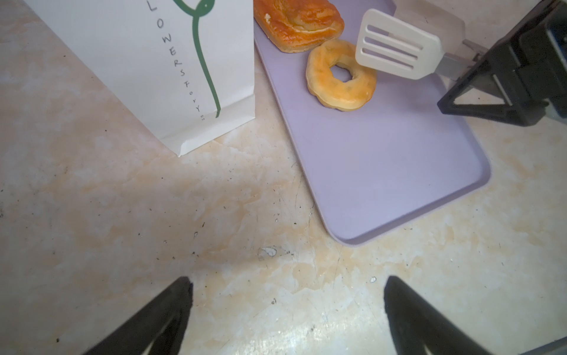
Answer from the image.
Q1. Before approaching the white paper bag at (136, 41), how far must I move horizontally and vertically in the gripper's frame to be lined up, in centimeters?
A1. 8.7 left, then 10.1 up

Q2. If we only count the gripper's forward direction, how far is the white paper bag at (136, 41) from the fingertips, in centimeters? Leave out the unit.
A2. 7.7

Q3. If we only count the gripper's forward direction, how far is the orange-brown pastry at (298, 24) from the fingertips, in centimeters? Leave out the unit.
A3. 27.7

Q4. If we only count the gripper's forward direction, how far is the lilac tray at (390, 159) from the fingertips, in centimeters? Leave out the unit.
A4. 19.4

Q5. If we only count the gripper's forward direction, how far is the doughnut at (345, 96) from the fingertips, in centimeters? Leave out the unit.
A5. 21.9

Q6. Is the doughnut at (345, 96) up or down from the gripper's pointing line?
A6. up

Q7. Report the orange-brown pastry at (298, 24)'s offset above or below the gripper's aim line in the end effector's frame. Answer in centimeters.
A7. 13.9 up

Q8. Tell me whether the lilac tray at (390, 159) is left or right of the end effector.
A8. right

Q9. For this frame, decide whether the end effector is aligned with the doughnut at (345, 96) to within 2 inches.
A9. Nope

